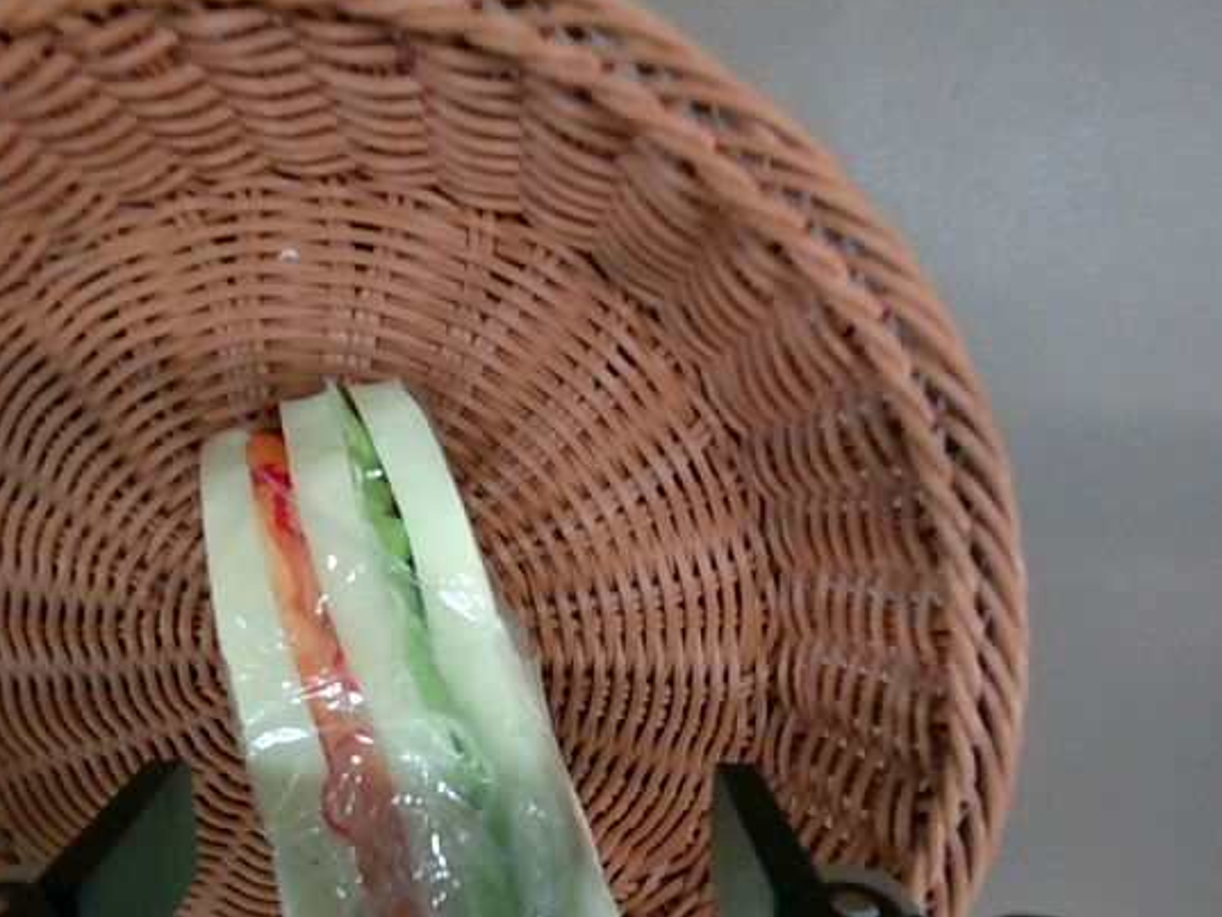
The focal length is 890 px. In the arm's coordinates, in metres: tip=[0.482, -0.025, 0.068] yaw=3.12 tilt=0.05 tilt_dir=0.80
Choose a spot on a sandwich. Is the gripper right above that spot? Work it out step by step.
Sandwich: pixel (387, 733)
Going straight down, the gripper lands at: (459, 777)
Gap right in the image ≈ -0.009 m
Gap up in the image ≈ 0.017 m
Image right, in the arm's axes = (cos(yaw), sin(yaw)) = (cos(3.12), sin(3.12)) = (-1.000, 0.022)
Image up, in the arm's axes = (-sin(yaw), cos(yaw)) = (-0.022, -1.000)
Move = gap right · image right + gap up · image up = -0.009 · (-1.000, 0.022) + 0.017 · (-0.022, -1.000) = (0.009, -0.017) m
Target = tip + move = (0.482, -0.025) + (0.009, -0.017) = (0.491, -0.042) m
Length of the move = √(0.009² + (-0.017)²) = 0.019 m
Lined up (within 0.02 m)? 0.019 < 0.02, so yes
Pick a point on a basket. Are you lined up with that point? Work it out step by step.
Basket: pixel (749, 390)
Going straight down, the gripper lands at: (459, 777)
Gap right in the image ≈ 0.059 m
Gap up in the image ≈ 0.067 m
Image right, in the arm's axes = (cos(yaw), sin(yaw)) = (cos(3.12), sin(3.12)) = (-1.000, 0.022)
Image up, in the arm's axes = (-sin(yaw), cos(yaw)) = (-0.022, -1.000)
Move = gap right · image right + gap up · image up = 0.059 · (-1.000, 0.022) + 0.067 · (-0.022, -1.000) = (-0.060, -0.066) m
Target = tip + move = (0.482, -0.025) + (-0.060, -0.066) = (0.422, -0.091) m
Length of the move = √((-0.060)² + (-0.066)²) = 0.089 m
Lined up (within 0.02 m)? 0.089 ≥ 0.02, so no
